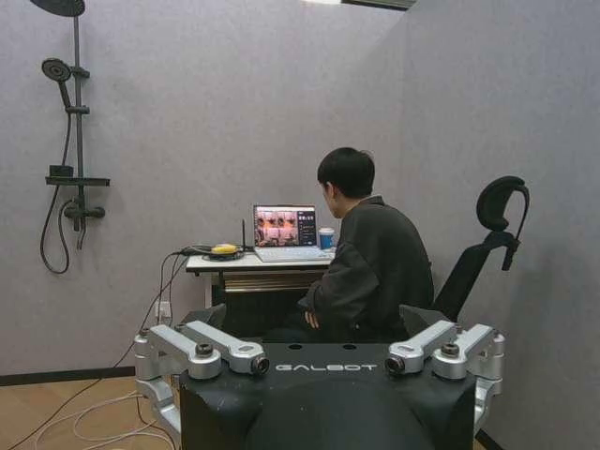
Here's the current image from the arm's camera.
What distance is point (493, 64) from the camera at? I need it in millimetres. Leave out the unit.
1267
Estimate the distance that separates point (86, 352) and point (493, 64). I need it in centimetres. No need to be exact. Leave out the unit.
231
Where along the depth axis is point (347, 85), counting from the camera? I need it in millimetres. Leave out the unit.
1817
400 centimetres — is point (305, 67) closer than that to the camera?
Yes.
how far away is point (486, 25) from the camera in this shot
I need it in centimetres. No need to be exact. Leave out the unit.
130
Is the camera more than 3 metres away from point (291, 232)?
No.
